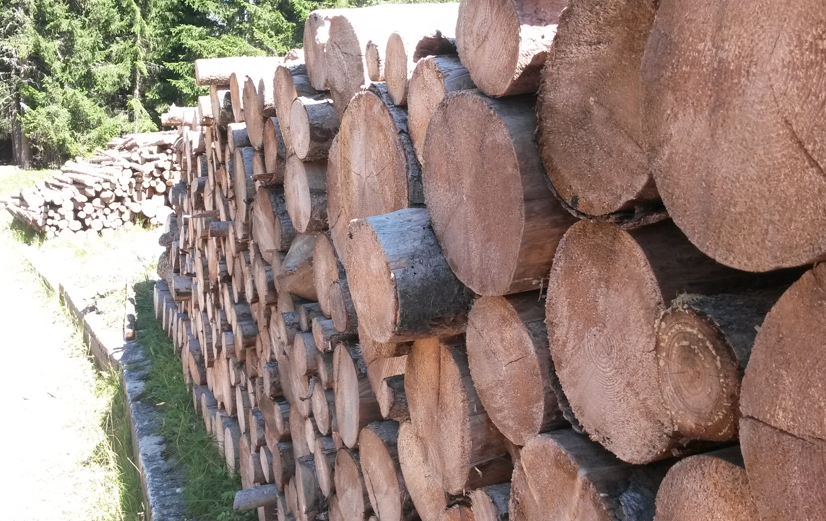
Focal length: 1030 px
From the image, the width of the large log at (x=625, y=325) is estimated at 43 centimeters.
The large log at (x=625, y=325) is at a depth of 176 centimeters.
The small log at (x=469, y=183) sits 212 centimeters from the camera.
